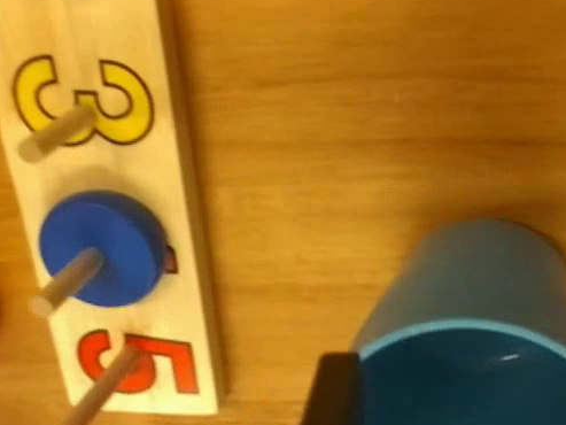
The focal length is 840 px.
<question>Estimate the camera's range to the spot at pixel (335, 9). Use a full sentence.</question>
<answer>The spot at pixel (335, 9) appears at a camera distance of 25.0 cm.</answer>
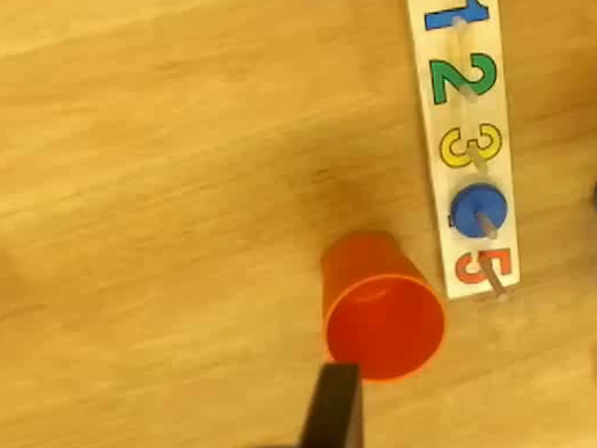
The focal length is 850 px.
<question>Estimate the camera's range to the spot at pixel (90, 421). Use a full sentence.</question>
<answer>The spot at pixel (90, 421) appears at a camera distance of 62.0 cm.</answer>
